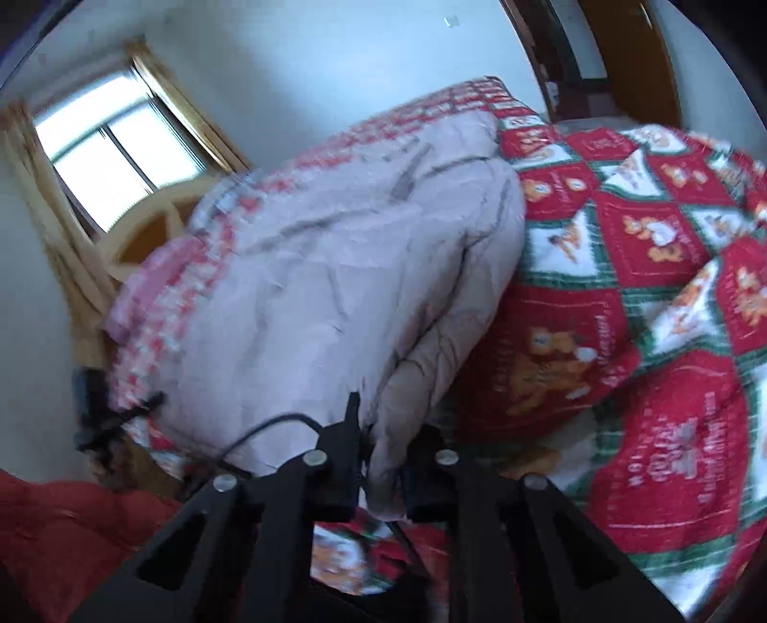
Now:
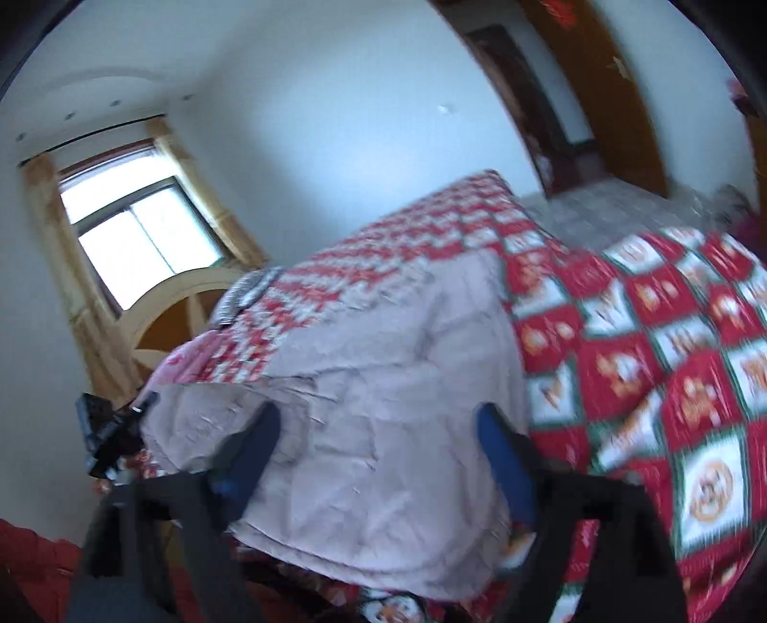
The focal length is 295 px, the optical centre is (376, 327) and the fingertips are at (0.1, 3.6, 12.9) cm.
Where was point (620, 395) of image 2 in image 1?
[659, 260]
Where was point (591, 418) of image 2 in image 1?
[625, 281]
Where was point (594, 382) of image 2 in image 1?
[620, 237]
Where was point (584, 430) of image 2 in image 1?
[616, 294]
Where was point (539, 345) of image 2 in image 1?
[544, 195]
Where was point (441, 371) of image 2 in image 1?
[420, 207]
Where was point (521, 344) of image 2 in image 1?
[522, 189]
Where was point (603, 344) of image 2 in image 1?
[627, 204]
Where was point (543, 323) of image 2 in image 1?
[549, 177]
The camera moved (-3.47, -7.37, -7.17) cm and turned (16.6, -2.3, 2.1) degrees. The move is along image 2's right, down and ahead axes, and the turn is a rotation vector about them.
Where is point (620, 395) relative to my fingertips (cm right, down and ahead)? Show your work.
In image 1: (659, 260)
Lens distortion: too large to triangulate
Estimated depth ≈ 18.5 cm
Right of the camera ≈ 21.2 cm
Down from the camera ≈ 5.9 cm
Offset = (right, down, depth) - fingertips = (21.2, 5.9, 18.5) - (0.1, 3.6, 12.9) = (21.1, 2.3, 5.6) cm
Between the fingers? no
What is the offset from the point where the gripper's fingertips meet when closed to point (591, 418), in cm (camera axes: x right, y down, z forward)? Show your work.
In image 1: (625, 281)
Lens distortion: too large to triangulate
Estimated depth ≈ 19.1 cm
Right of the camera ≈ 18.2 cm
Down from the camera ≈ 7.7 cm
Offset = (right, down, depth) - fingertips = (18.2, 7.7, 19.1) - (0.1, 3.6, 12.9) = (18.1, 4.1, 6.2) cm
Between the fingers? no
